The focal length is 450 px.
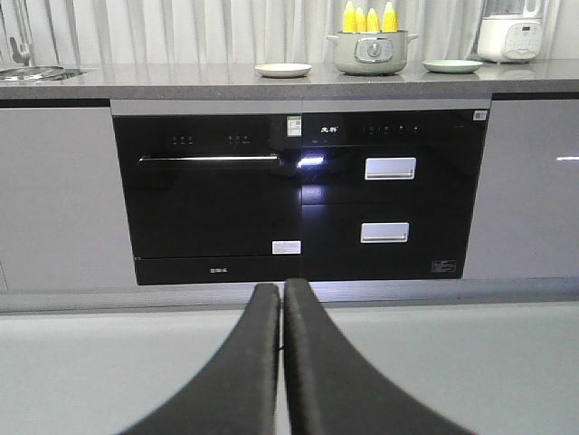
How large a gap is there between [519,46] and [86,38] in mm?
1731

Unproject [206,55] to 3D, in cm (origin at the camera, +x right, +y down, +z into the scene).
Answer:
(-30.0, -61.6, 191.2)

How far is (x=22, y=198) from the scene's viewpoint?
146.7cm

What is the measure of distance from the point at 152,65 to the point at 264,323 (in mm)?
1925

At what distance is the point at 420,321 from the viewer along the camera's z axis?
1.584 metres

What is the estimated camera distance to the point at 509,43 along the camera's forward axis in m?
1.710

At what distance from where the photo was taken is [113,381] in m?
1.327

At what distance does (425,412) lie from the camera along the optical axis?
6.2cm

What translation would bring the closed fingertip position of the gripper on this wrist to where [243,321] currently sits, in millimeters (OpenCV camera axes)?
(-7, -5, -28)

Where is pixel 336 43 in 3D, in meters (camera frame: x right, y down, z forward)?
(0.200, -0.527, 1.502)

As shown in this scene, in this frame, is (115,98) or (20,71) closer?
(115,98)

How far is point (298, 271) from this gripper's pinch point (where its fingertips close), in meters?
1.516

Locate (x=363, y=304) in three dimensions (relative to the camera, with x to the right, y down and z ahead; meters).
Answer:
(0.321, 0.391, 1.677)

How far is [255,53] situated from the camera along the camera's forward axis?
191.8 centimetres

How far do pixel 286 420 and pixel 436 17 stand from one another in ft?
5.347

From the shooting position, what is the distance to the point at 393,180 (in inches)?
58.48

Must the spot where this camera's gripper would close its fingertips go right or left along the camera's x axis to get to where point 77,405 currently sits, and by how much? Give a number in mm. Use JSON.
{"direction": "left", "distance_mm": 550}

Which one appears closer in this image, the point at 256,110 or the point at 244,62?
the point at 256,110

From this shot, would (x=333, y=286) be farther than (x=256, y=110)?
Yes

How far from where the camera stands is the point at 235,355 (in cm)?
8.1

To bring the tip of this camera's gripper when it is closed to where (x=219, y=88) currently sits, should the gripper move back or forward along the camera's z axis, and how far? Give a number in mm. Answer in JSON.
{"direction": "forward", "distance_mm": 1227}

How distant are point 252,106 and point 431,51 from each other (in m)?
0.981

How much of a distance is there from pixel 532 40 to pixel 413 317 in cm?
114.1

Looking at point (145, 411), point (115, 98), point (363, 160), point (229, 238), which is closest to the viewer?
point (145, 411)

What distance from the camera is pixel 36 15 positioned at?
1.826m

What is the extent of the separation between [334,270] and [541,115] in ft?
2.739

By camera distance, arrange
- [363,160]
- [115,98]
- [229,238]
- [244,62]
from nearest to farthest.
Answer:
1. [115,98]
2. [363,160]
3. [229,238]
4. [244,62]
